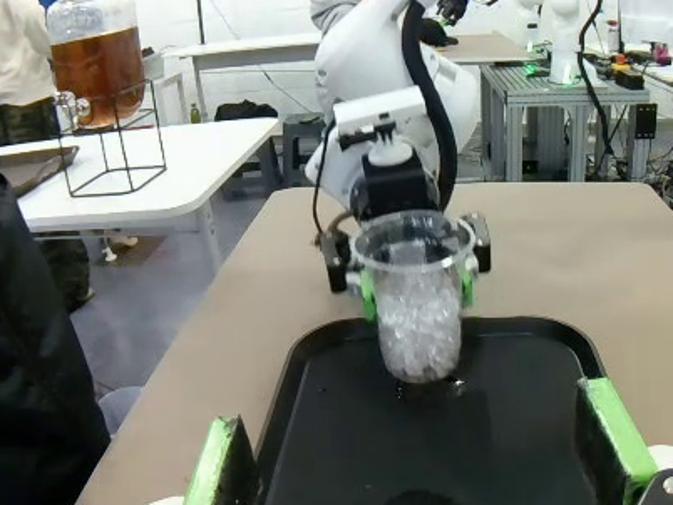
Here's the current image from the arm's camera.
### Compute the depth of pixel (645, 372) in camera coordinates. (Unit: centimeters) Answer in JSON.
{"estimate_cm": 46.6}

### Please compute the straight-line distance between pixel (565, 360) and pixel (52, 189). (Unit: centimeters) Answer in JSON.
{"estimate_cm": 95.9}

### How far back from the lens is pixel (494, 258) (centimeters)? Answer in JSON.
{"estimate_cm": 68.0}

### Pixel (52, 189) closer than pixel (236, 106)? Answer in JSON.
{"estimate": true}

### Next: pixel (295, 179) or pixel (449, 484), which is closer to the camera? Answer in JSON.
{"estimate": "pixel (449, 484)"}

### is the camera less than 20 centimetres away from pixel (565, 360)
Answer in JSON.
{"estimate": false}

### Distance from pixel (494, 258) to pixel (645, 372) (centimeters)? Answer in JSON.
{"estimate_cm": 25.0}

